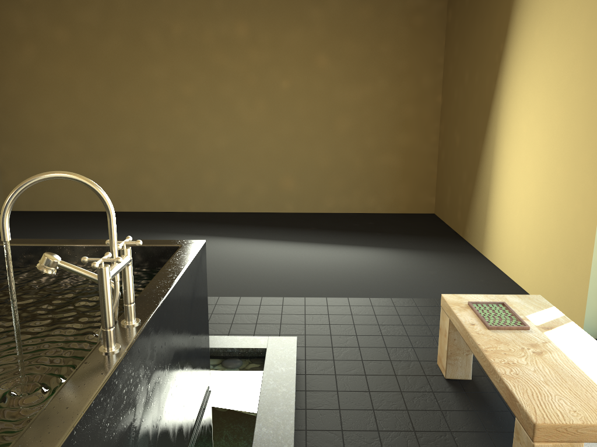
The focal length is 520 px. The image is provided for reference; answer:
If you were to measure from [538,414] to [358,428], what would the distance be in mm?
821

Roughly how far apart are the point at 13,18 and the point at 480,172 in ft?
18.4

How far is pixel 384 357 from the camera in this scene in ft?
9.36

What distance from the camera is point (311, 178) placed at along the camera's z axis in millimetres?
6505

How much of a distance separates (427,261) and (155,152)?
3668 mm

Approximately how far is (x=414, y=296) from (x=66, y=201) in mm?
4813

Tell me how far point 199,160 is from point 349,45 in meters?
2.30

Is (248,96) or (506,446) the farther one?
(248,96)

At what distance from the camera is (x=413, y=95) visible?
627 centimetres

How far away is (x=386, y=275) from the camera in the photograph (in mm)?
4223

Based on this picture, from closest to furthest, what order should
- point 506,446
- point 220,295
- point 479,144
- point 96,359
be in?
point 96,359
point 506,446
point 220,295
point 479,144

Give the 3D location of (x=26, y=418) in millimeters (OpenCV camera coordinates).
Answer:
(-644, 480, 1224)

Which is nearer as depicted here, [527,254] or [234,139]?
[527,254]

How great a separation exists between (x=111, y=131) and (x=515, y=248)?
4.82m

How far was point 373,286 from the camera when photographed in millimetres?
3969

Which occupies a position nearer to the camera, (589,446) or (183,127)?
(589,446)

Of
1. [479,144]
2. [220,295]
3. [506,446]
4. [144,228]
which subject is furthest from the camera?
[144,228]

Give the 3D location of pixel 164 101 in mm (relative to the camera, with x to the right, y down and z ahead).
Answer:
(-1635, -1396, 6316)

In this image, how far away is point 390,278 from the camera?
4.14m

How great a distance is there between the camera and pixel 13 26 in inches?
242

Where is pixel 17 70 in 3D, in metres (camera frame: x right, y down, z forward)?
(-3.40, -1.76, 6.25)

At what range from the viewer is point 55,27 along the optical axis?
614cm

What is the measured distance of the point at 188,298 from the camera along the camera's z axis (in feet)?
6.66
